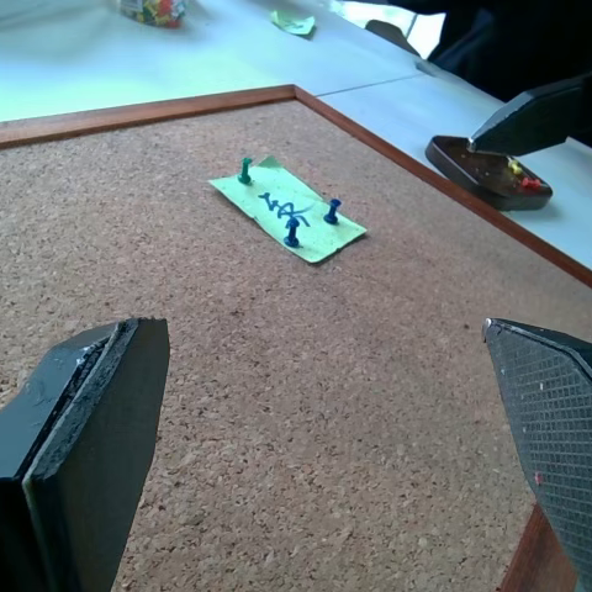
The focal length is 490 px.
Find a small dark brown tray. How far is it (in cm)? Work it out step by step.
Location: (490, 174)
Edge pixels: (432, 139), (543, 206)
Apparent size = √((543 - 432)² + (206 - 139)²) = 130 px
Real size ≈ 10.3 cm
Distance from the camera = focal length · real size / apparent size = 490 · 10.3 / 130 = 38.8 cm
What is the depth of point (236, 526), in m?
0.132
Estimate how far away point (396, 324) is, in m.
0.217
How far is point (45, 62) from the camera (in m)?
0.300
